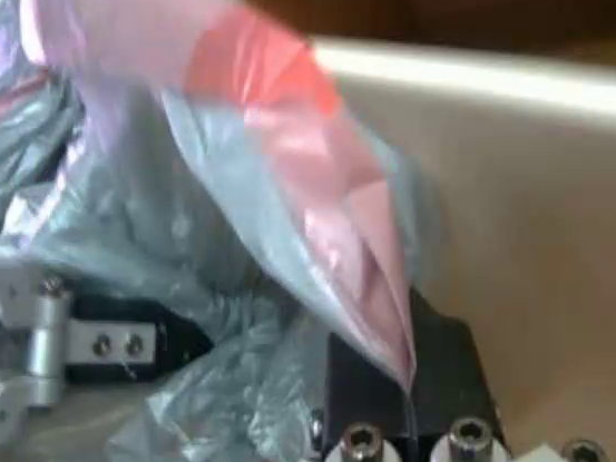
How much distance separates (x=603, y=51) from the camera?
0.56 metres

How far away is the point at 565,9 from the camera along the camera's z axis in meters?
0.64

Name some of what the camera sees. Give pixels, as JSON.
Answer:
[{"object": "garbage bag", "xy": [308, 140]}]

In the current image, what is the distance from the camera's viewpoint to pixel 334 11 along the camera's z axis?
0.64 m

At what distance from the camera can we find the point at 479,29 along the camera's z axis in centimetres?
70.1

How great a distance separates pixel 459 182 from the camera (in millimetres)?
150

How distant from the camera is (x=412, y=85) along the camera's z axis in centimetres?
14.3
